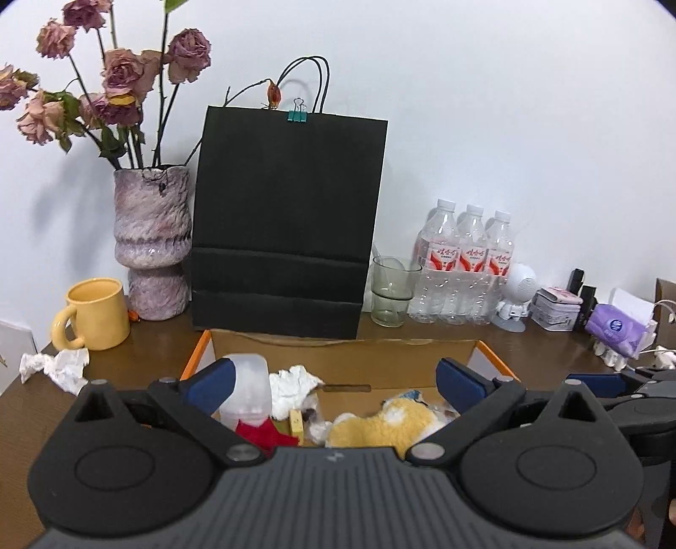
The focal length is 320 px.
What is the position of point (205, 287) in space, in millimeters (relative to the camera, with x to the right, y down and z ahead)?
(-193, 7, 432)

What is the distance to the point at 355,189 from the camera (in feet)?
1.357

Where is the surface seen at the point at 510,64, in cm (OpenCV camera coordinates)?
(35.0, -44.1, 45.3)

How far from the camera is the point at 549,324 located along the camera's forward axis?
0.591 m

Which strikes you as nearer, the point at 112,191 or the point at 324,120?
the point at 324,120

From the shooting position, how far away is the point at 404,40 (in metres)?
0.431

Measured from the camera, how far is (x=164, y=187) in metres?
0.378

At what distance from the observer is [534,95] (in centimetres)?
47.9

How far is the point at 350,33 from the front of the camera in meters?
0.421

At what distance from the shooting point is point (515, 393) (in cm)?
8.2

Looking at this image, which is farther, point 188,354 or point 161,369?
point 188,354

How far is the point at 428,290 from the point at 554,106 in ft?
1.670

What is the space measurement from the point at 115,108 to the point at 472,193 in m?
0.595

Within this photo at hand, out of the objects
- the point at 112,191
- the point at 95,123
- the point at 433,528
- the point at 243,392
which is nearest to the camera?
the point at 433,528

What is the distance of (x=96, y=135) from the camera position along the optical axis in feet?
1.063

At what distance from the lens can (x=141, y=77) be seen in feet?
0.835

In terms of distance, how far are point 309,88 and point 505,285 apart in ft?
1.713

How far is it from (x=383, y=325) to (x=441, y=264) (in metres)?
0.149

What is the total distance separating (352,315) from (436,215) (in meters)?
0.234

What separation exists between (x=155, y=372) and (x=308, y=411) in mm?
207

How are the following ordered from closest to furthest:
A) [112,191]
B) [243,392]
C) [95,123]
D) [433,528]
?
[433,528] < [243,392] < [95,123] < [112,191]

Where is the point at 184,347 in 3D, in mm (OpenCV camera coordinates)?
(-216, 91, 403)

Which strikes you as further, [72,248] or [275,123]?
[72,248]
